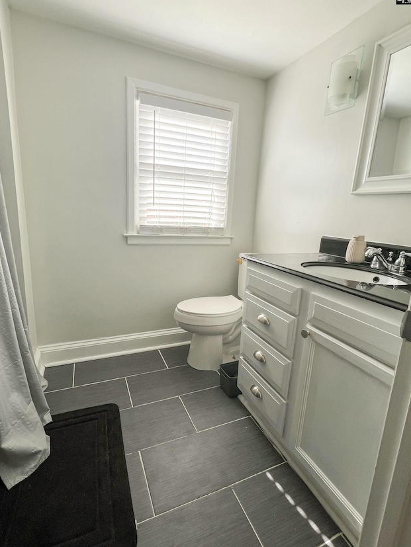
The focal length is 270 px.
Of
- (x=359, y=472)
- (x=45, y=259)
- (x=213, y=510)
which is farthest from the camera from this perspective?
(x=45, y=259)

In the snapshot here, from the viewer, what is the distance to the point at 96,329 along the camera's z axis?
214 cm

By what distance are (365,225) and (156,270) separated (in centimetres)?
149

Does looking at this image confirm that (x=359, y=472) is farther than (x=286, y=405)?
No

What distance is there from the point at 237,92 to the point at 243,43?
0.40 meters

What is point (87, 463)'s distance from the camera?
1.25 metres

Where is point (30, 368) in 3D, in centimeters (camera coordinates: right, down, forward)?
(-84, 46, 132)

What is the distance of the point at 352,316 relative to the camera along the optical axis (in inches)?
35.9

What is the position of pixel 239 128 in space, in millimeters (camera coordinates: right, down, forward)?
(283, -1192, 2246)

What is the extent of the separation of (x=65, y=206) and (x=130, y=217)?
1.42ft

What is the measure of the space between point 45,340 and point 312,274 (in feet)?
6.28

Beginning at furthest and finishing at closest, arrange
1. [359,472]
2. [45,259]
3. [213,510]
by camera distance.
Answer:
[45,259], [213,510], [359,472]

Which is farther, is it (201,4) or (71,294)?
(71,294)

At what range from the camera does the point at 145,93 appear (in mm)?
1918

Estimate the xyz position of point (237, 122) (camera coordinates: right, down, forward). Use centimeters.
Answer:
(26, -123, 222)

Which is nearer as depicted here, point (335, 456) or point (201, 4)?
point (335, 456)

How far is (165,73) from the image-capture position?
76.3 inches

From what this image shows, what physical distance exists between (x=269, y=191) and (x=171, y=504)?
82.7 inches

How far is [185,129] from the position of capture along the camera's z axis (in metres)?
2.07

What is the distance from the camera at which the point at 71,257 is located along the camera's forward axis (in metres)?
1.96

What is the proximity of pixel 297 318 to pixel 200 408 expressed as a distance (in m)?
0.90

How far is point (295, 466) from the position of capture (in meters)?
1.26

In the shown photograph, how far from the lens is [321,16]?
4.90ft
